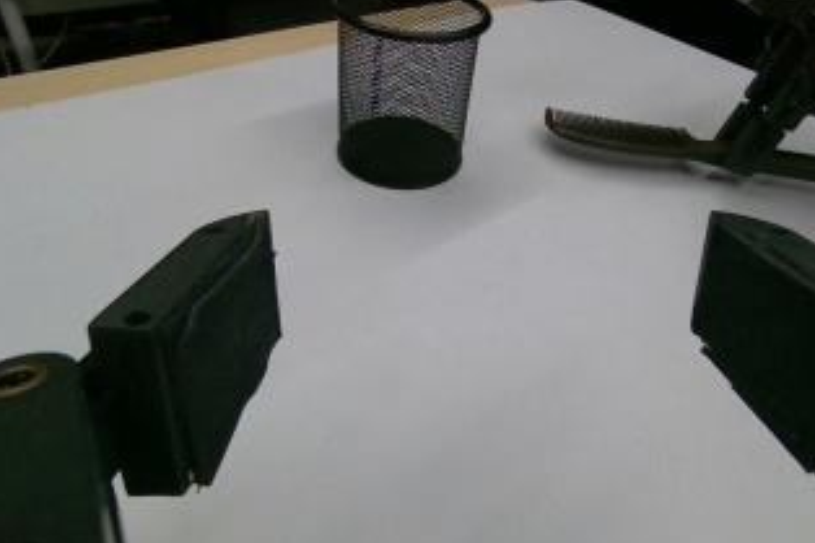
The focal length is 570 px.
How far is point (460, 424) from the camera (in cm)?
23.3
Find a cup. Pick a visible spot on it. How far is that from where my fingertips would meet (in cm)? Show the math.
Where the fingertips would meet: at (501, 254), depth ≈ 11.2 cm
Cup: at (403, 118), depth ≈ 32.1 cm
Ahead = object depth − fingertip depth = 32.1 − 11.2 = 20.9 cm
Right of the fingertips ≈ -3.7 cm
Down from the fingertips ≈ -7.4 cm
Total distance = √(ahead² + right² + down²) = √(20.9² + (-3.7)² + (-7.4)²) = 22.5 cm
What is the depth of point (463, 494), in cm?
21.0
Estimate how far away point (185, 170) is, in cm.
34.0
